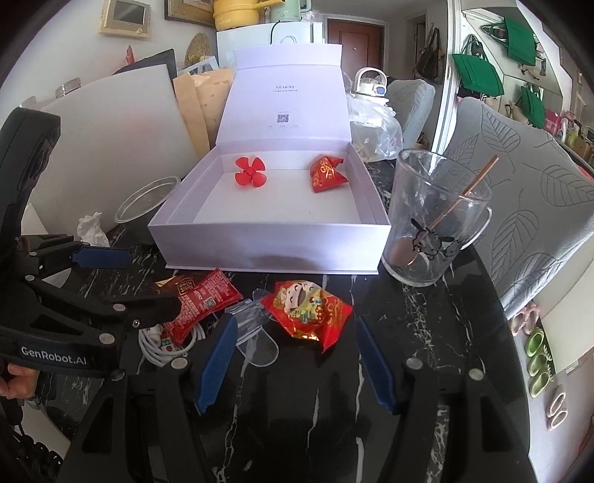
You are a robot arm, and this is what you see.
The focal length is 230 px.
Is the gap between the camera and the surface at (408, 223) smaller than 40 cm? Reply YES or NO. YES
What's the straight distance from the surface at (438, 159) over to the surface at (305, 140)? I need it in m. Roughly 0.219 m in a straight line.
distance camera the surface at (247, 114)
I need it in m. Roughly 0.336 m from the viewpoint.
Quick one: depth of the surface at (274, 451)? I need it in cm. 11.0 cm from the camera.
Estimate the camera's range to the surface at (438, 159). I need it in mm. I'd estimate 168 mm.
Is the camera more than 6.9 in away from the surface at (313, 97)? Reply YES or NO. YES
